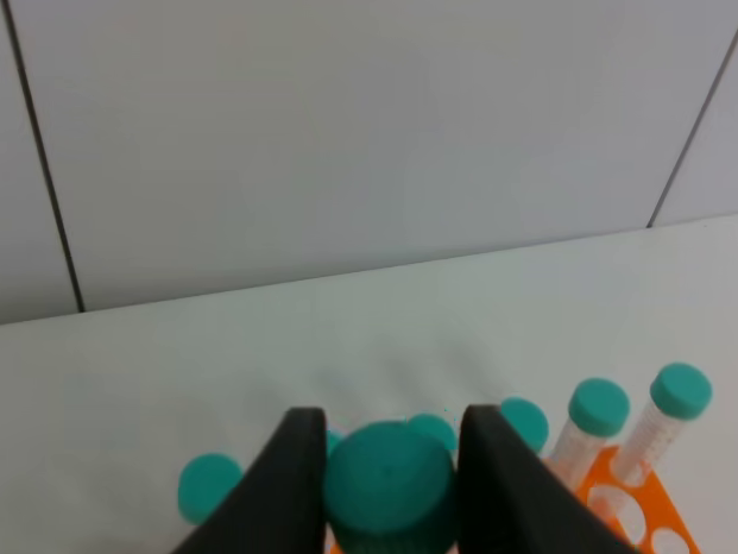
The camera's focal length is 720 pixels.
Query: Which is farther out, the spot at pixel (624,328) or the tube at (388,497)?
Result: spot at pixel (624,328)
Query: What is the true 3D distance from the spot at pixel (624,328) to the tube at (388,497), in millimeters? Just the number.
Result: 338
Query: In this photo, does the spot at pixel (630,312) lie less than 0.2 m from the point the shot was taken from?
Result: Nope.
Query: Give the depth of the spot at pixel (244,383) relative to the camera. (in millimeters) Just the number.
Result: 355
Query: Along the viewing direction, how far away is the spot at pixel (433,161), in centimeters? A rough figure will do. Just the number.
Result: 37
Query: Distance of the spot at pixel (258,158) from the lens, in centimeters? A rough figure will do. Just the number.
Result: 34
